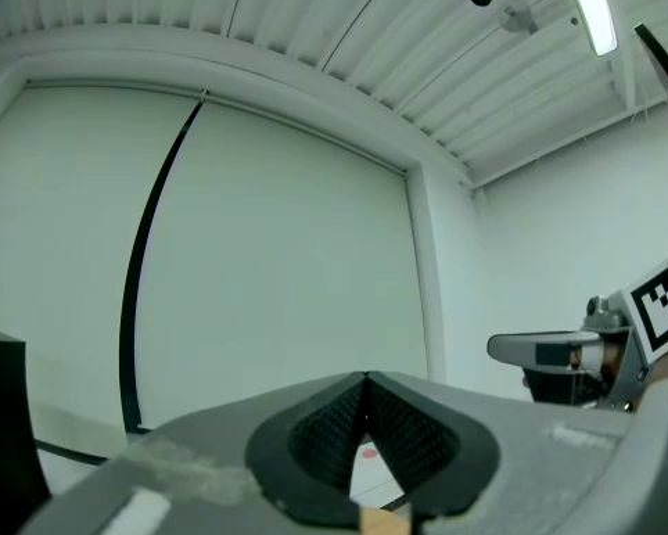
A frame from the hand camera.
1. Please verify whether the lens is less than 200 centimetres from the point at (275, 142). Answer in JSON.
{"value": true}
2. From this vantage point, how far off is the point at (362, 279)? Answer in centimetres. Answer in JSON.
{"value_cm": 125.9}
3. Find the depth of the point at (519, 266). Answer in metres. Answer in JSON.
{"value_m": 1.549}
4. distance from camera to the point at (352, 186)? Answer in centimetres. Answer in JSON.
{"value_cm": 139.2}
